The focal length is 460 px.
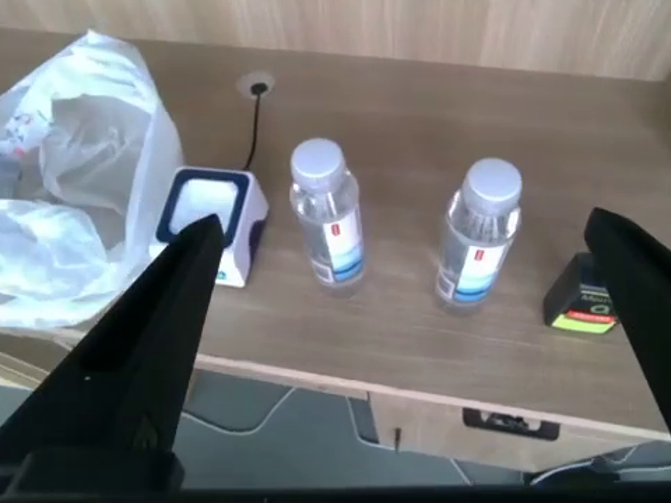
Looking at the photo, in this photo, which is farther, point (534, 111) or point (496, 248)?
point (534, 111)

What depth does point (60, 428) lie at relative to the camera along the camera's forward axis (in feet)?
0.22

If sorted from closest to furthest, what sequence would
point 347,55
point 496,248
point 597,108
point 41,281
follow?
1. point 496,248
2. point 41,281
3. point 597,108
4. point 347,55

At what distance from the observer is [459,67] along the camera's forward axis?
0.64 m

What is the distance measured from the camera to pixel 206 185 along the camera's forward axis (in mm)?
509

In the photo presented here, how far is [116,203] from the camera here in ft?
1.89

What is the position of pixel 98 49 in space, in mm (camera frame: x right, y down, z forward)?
(-262, -225, 521)

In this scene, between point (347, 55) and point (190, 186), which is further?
point (347, 55)

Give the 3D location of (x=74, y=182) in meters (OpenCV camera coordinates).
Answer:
(-0.325, -0.087, 0.590)

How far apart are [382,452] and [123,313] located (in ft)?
3.46

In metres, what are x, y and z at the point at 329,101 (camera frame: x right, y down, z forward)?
(-0.008, -0.209, 0.635)

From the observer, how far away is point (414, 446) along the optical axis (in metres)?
0.92

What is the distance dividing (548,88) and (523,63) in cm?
5.2

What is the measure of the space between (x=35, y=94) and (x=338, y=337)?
0.45 meters

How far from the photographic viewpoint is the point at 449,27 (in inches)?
23.76

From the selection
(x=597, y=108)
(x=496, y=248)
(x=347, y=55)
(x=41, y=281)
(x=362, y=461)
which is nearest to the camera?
(x=496, y=248)

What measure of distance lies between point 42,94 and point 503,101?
0.57 meters

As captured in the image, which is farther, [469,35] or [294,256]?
[469,35]

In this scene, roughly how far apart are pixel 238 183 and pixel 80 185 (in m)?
0.23

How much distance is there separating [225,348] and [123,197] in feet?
0.80

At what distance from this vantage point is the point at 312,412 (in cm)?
108.8

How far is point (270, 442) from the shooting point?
107.6 centimetres

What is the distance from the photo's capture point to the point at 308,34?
0.66 metres
